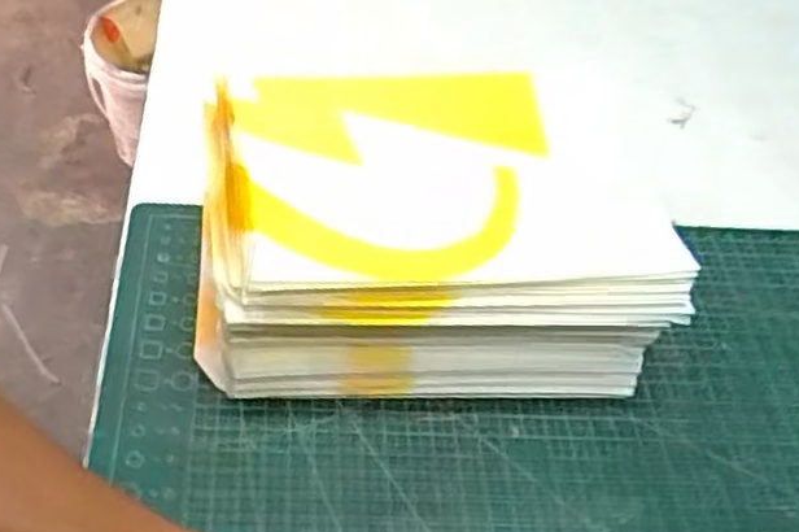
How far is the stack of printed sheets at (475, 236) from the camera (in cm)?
38.3
